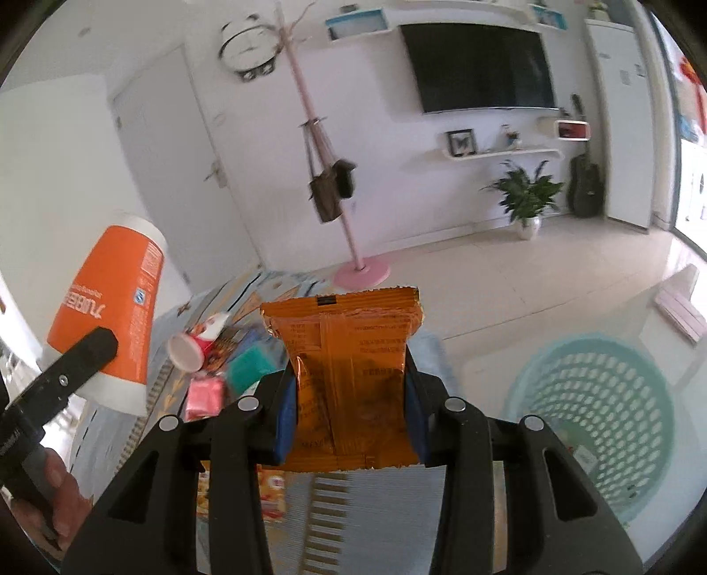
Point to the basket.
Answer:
(592, 411)

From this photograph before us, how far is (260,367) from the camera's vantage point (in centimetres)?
26.0

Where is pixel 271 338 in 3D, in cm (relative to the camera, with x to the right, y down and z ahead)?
(-9.9, 6.3, 31.9)

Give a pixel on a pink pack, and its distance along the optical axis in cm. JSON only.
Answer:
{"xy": [203, 398], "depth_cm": 24.0}

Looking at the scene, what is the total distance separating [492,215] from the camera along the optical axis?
171.4 centimetres

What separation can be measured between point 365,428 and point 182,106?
6.748 ft

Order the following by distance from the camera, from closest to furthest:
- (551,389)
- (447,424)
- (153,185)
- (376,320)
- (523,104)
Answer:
1. (447,424)
2. (376,320)
3. (551,389)
4. (523,104)
5. (153,185)

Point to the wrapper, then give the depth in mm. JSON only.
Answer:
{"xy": [346, 376], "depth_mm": 98}

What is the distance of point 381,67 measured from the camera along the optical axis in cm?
119.4

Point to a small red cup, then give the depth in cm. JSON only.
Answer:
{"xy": [194, 345], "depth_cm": 26.5}

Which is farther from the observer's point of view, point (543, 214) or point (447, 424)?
point (543, 214)

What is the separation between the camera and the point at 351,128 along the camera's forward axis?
1.421 m

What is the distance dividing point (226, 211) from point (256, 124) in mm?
637

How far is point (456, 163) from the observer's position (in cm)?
152.7

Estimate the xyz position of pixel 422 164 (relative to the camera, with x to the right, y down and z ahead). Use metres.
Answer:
(0.437, -0.769, 1.542)

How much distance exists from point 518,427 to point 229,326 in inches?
14.61

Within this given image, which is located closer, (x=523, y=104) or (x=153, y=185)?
(x=523, y=104)

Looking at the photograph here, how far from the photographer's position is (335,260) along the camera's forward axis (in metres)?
1.930

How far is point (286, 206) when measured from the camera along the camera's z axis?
169.8 cm

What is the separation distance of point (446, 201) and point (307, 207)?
919 mm

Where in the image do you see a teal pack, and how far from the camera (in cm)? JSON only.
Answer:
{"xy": [249, 367], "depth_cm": 26.0}

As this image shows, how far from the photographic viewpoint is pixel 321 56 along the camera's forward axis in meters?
1.152
